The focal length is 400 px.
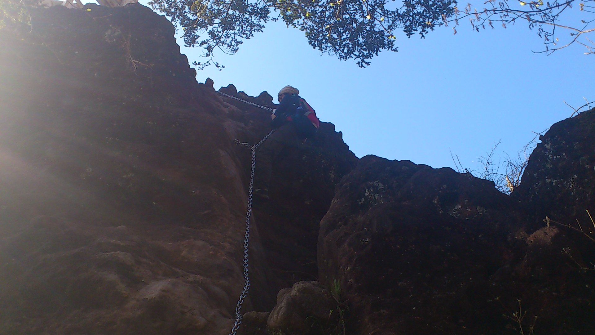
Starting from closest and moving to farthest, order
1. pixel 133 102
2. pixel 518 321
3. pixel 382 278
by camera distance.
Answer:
pixel 518 321 → pixel 382 278 → pixel 133 102

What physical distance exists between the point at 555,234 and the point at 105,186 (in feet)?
17.0

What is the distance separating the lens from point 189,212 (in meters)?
5.38

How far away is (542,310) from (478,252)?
2.74 feet

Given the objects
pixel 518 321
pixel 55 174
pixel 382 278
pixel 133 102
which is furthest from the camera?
pixel 133 102

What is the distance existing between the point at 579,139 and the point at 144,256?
15.5ft

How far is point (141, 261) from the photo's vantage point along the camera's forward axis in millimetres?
4129

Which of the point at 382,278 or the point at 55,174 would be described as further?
the point at 55,174

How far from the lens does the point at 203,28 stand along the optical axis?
32.4 feet

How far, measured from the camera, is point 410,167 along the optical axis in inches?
220

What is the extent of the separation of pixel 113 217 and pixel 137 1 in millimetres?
7353

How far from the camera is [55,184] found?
5020 millimetres

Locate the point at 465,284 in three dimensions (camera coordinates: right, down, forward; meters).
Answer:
(1.58, 1.10, 3.79)

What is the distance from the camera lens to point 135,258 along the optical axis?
4129mm

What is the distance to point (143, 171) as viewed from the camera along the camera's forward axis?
5.55 metres

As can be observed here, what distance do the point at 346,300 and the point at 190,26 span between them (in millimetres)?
8151

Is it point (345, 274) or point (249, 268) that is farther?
point (249, 268)

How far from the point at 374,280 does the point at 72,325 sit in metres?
2.73

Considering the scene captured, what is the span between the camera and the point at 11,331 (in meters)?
3.21

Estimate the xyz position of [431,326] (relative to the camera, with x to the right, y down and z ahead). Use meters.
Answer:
(1.18, 1.40, 3.54)

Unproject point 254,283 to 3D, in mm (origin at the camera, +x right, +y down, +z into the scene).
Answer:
(-551, 1476, 5129)

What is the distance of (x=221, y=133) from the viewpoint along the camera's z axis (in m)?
6.73
